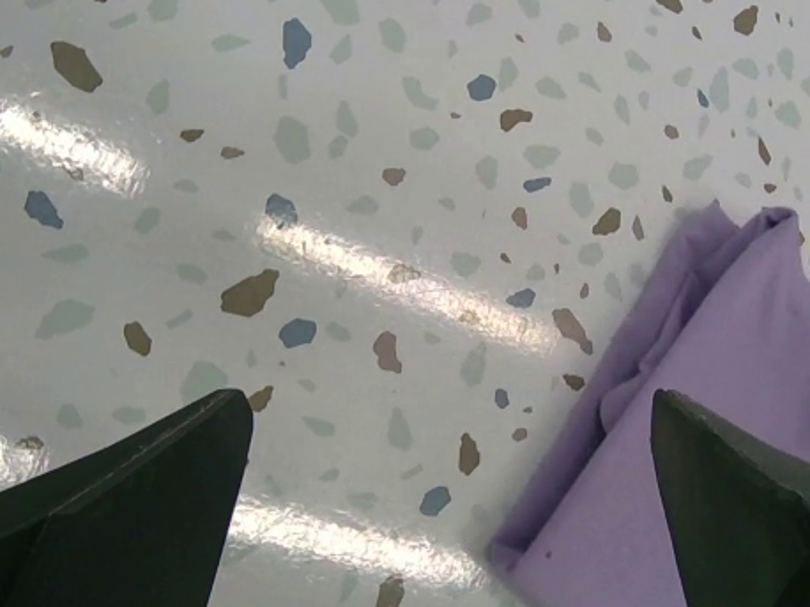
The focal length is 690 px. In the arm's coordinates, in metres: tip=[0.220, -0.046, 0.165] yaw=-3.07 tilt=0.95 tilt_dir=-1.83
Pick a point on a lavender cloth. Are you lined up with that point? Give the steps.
Lavender cloth: at (727, 328)
Spot straight below the gripper: (307, 361)
Gap right in the picture ≈ 0.215 m
Gap up in the picture ≈ 0.013 m
Picture right, in the arm's axes = (cos(yaw), sin(yaw)) = (cos(-3.07), sin(-3.07)) = (-0.997, -0.072)
Picture up, in the arm's axes = (-sin(yaw), cos(yaw)) = (0.072, -0.997)
Move = gap right · picture right + gap up · picture up = 0.215 · (-0.997, -0.072) + 0.013 · (0.072, -0.997) = (-0.213, -0.028) m
Goal = tip + move = (0.220, -0.046) + (-0.213, -0.028) = (0.007, -0.074) m
Length of the move = √((-0.213)² + (-0.028)²) = 0.215 m
Lined up (within 0.02 m)? 0.215 ≥ 0.02, so no
